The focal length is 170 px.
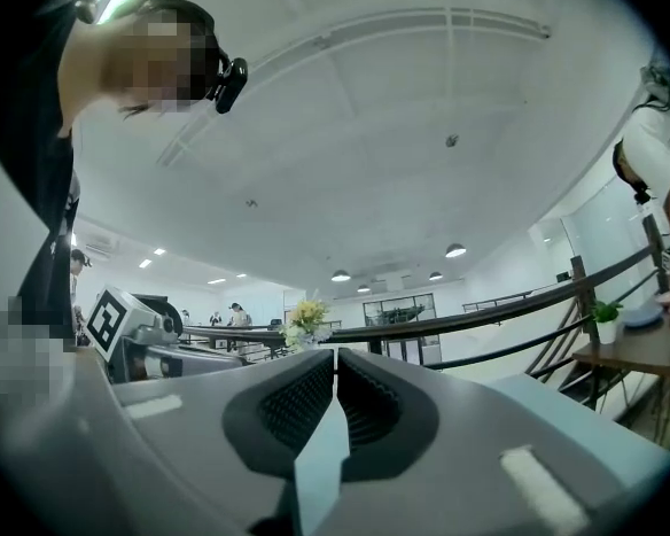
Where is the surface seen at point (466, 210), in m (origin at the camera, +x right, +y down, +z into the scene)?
(3.279, -1.423, 3.621)

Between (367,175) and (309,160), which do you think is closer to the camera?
(309,160)

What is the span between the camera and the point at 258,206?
3262mm

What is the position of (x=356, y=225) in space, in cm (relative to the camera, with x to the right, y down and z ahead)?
(52.7, -105.4, 422.2)

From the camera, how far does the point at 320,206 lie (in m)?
3.505

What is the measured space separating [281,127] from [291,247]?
2.815 metres

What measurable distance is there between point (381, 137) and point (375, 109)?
448 millimetres

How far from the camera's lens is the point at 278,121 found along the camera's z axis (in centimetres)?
183.5

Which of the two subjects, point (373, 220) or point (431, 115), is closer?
point (431, 115)

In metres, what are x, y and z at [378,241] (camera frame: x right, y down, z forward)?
(1.249, -0.766, 4.930)

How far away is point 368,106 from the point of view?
1.754m

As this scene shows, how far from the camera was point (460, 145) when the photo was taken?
2169 millimetres

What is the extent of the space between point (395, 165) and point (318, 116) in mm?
1534

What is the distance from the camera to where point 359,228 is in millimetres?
4365

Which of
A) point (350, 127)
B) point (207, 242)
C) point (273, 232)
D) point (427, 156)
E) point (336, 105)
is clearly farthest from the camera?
point (273, 232)

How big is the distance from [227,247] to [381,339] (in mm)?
3438

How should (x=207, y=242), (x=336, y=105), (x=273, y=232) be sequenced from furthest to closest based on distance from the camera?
(x=273, y=232)
(x=207, y=242)
(x=336, y=105)

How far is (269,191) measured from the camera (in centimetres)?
295.4

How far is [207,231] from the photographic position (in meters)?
2.767

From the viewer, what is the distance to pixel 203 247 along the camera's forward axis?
2.827 meters

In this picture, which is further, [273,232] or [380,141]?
[273,232]

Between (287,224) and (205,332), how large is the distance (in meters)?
3.029

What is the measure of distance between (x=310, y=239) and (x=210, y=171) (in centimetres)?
276.1
